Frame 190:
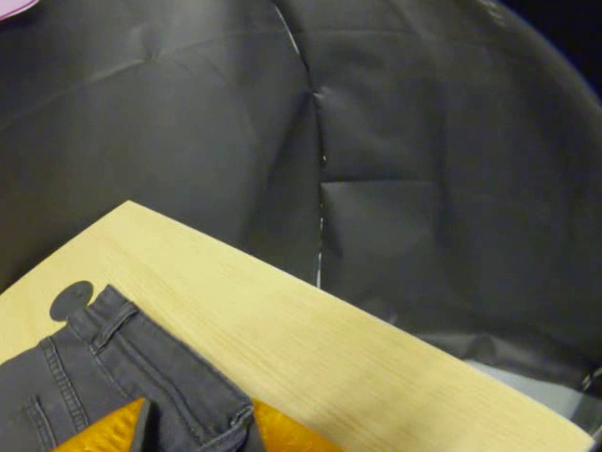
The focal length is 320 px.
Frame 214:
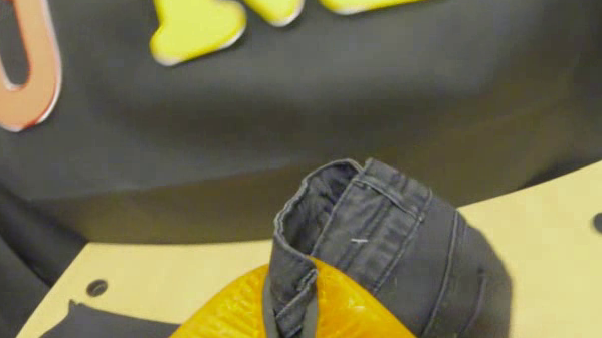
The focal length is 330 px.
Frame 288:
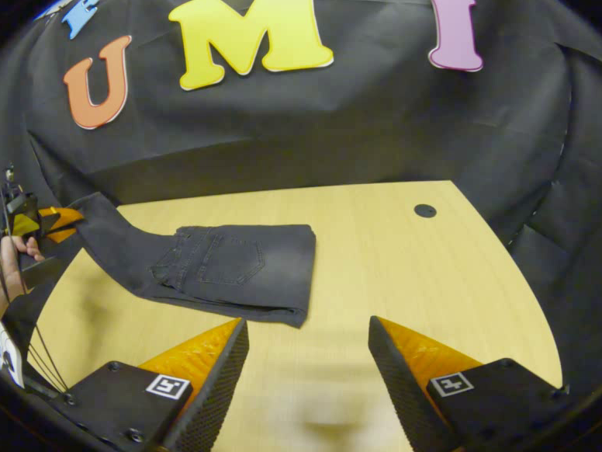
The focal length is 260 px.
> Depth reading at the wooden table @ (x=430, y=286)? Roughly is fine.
37 cm
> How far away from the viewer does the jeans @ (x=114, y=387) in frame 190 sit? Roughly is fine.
12 cm
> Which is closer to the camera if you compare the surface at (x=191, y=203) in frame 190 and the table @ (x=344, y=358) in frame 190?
the table @ (x=344, y=358) in frame 190
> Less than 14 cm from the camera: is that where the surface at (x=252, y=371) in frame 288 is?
no
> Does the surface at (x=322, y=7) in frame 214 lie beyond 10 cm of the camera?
yes
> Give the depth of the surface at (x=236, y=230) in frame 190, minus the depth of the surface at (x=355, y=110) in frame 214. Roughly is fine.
11 cm
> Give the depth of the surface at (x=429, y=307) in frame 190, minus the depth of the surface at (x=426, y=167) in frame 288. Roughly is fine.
13 cm
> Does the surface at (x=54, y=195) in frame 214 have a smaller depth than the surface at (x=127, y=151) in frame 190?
no
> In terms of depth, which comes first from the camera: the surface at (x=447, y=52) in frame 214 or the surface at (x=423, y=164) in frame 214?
the surface at (x=447, y=52) in frame 214
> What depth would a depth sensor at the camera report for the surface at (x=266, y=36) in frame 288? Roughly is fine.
38 cm
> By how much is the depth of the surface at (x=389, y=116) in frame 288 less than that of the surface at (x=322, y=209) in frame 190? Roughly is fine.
16 cm
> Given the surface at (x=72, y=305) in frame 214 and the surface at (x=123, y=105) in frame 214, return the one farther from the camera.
the surface at (x=72, y=305) in frame 214
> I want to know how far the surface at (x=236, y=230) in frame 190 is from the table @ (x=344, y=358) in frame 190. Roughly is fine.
34 cm
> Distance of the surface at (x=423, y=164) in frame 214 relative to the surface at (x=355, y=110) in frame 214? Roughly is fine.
13 cm
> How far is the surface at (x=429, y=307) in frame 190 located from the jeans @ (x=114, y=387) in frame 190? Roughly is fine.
77 cm
